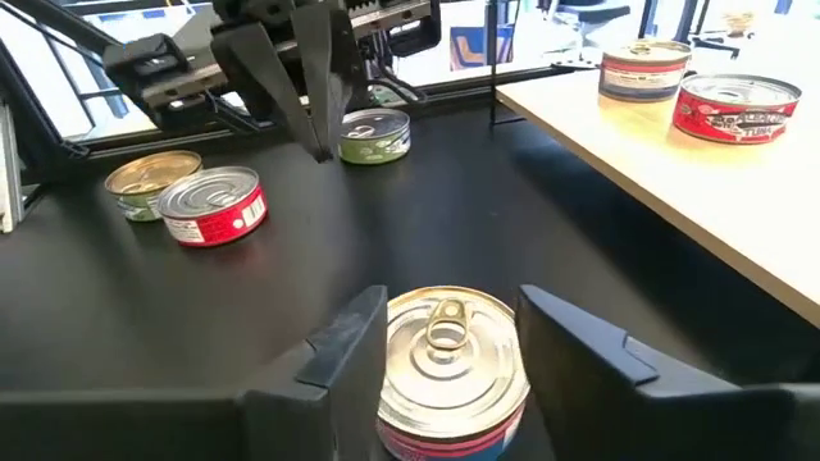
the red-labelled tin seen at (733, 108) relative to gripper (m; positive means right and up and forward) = [+0.234, +0.034, +0.242]
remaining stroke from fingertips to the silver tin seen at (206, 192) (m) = 0.247
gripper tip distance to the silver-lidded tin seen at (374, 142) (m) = 0.349
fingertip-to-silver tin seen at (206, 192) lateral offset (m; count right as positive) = -0.192
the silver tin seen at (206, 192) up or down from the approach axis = down
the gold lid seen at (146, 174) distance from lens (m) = 0.396
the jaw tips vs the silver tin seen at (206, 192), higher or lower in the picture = lower
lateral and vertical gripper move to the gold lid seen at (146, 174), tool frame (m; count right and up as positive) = [-0.272, -0.031]
